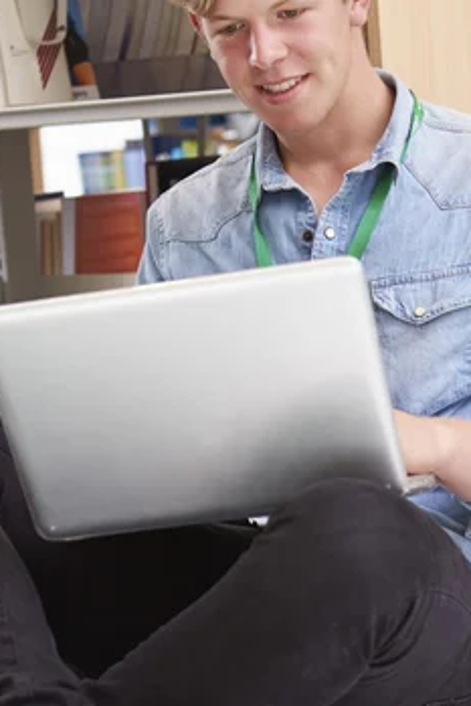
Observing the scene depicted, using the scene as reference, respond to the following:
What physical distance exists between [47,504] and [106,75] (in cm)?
118

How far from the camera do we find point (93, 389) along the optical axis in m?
1.01

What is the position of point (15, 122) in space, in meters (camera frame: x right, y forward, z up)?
(-0.28, 2.08, 0.30)

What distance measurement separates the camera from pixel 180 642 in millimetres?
1080

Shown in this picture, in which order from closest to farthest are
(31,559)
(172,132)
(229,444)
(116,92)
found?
(229,444) < (31,559) < (116,92) < (172,132)

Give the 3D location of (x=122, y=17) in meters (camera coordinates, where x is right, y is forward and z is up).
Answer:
(-0.15, 2.14, 0.45)

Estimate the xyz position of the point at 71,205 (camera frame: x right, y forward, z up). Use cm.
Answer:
(-26, 253, 23)

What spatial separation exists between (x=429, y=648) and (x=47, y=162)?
2844 mm

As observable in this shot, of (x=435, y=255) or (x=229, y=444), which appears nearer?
(x=229, y=444)

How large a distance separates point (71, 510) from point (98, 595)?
0.81ft

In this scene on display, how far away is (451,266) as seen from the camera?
131cm

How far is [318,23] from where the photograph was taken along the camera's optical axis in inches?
49.6

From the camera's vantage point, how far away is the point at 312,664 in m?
1.06

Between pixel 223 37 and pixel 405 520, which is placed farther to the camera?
pixel 223 37

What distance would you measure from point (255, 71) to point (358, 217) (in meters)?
0.16

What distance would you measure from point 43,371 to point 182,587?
0.33 metres

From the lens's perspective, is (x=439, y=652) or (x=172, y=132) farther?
(x=172, y=132)

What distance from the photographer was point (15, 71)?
7.00ft

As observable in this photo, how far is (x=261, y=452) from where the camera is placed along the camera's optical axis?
40.6 inches

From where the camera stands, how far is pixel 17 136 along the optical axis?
249 centimetres

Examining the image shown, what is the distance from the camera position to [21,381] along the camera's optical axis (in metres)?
1.02

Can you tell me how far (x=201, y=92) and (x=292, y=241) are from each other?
580 mm

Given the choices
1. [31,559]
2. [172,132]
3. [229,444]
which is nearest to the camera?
[229,444]
